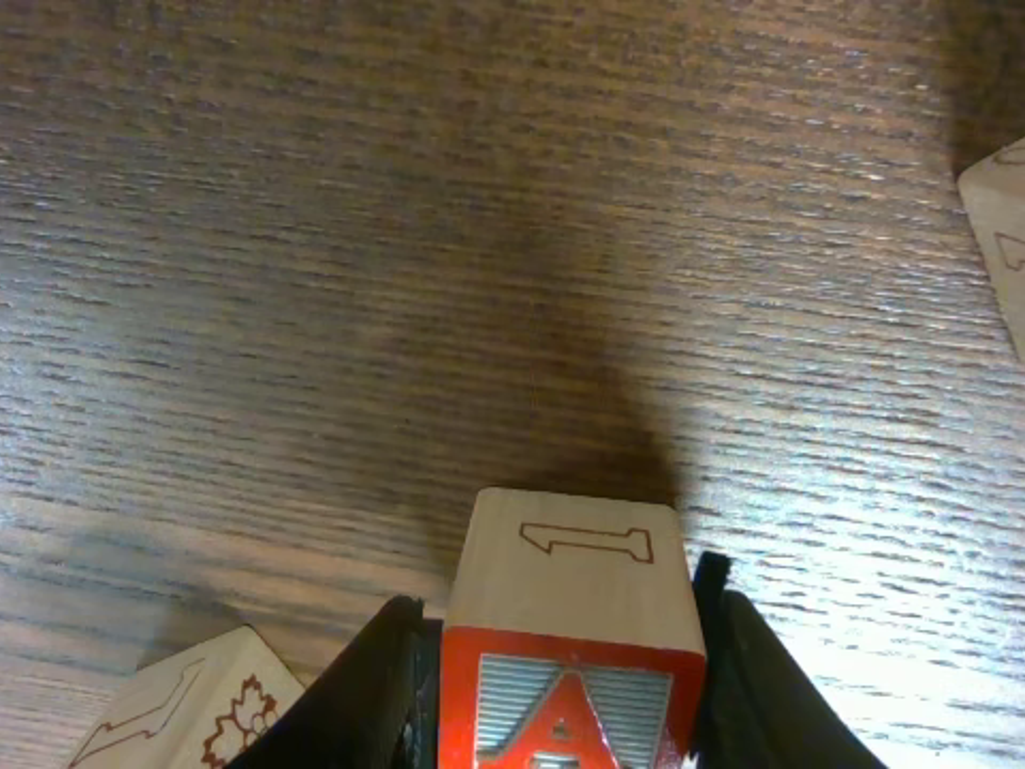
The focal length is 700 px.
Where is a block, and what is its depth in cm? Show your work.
Position in the image: (575, 644)
Endpoints: (446, 628), (702, 635)
Apparent span = √((702 - 446)² + (635 - 628)²) = 256 px
Real span ≈ 2.9 cm
Depth = focal length × real span / apparent span = 700 × 2.9 / 256 = 7.9 cm
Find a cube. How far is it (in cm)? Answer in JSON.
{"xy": [203, 701], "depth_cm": 10.7}
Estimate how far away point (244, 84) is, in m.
0.086
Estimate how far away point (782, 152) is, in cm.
8.5
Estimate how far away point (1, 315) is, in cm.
10.1
